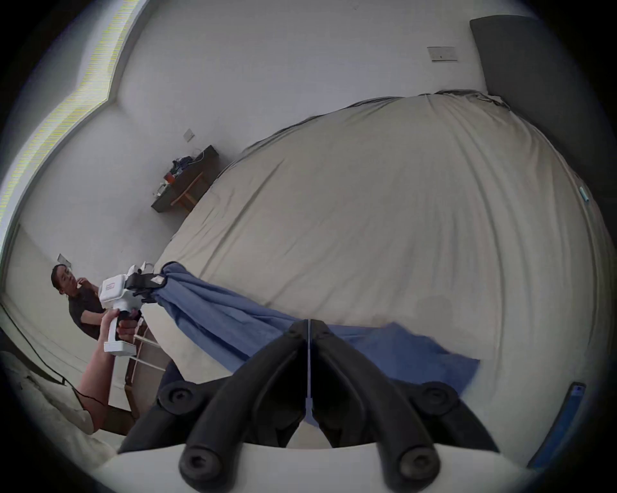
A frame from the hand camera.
How far away does the spot at pixel (387,103) sit from the point where this was shot? Tell me briefly.

Looking through the camera, the spot at pixel (387,103) is about 743 mm away.

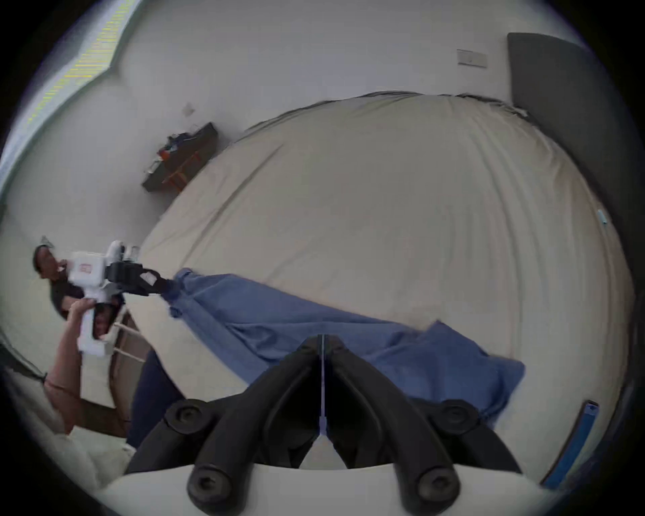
How far away does the spot at pixel (388,347) sit from the point where this was shot? Tell me briefly.

Looking through the camera, the spot at pixel (388,347) is about 205 mm away.

